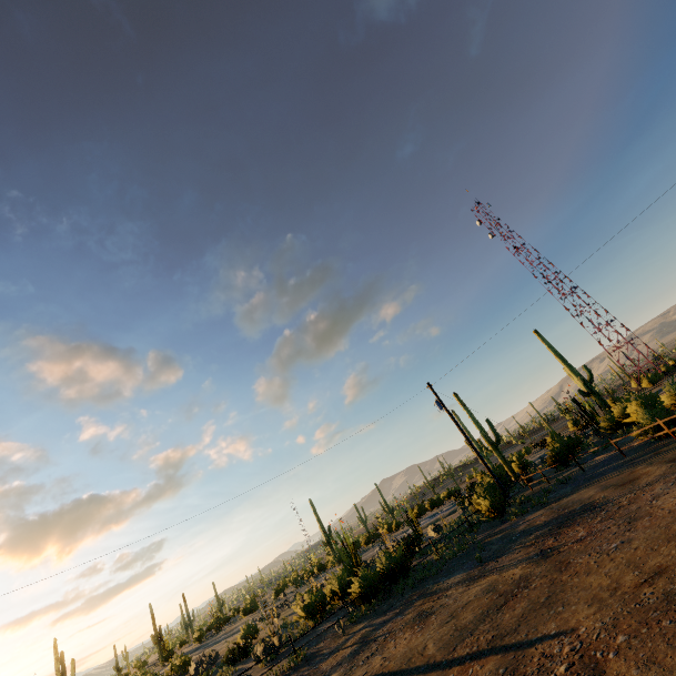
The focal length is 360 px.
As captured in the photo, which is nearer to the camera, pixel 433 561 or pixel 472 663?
pixel 472 663

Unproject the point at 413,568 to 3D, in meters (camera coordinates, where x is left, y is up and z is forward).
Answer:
(-3.84, -11.70, 17.85)

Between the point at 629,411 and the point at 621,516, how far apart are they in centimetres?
1668

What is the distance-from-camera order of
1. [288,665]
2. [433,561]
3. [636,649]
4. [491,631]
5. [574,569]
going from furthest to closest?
1. [433,561]
2. [288,665]
3. [574,569]
4. [491,631]
5. [636,649]

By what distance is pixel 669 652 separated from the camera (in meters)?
4.33

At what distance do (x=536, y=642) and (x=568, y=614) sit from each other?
2.74ft

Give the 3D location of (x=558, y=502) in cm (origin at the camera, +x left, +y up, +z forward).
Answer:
(-984, -734, 1564)

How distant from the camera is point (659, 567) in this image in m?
6.19

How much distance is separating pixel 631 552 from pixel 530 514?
33.9 ft

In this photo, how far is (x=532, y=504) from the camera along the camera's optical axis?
1741cm

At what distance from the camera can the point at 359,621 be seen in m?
15.4

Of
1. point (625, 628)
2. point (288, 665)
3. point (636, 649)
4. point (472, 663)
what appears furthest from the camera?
point (288, 665)

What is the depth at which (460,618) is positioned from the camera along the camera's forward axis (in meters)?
9.31

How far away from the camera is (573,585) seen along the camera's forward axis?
7.53m

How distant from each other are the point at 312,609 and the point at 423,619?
1146cm

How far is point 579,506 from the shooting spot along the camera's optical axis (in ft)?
43.1

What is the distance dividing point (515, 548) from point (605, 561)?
212 inches

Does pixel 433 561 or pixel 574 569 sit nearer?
pixel 574 569

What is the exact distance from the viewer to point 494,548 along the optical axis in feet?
46.2

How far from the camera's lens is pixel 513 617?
7.65 meters

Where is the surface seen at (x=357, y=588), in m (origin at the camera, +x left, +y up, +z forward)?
(-0.99, -12.13, 17.07)

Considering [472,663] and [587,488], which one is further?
[587,488]

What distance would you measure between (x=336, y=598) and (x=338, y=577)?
191 centimetres
